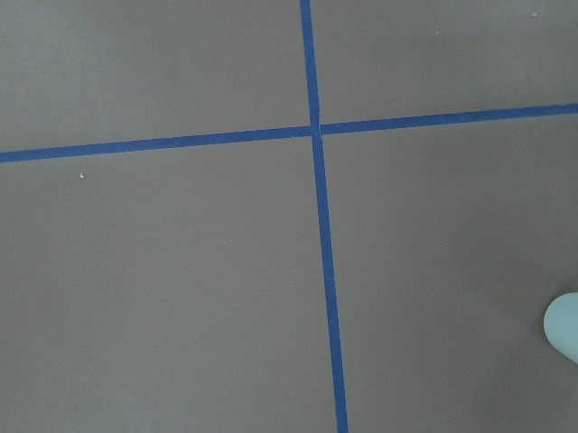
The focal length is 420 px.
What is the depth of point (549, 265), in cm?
38.7
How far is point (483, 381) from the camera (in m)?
0.384
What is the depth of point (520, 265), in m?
0.387
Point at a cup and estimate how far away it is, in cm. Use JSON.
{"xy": [565, 327], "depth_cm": 35.2}
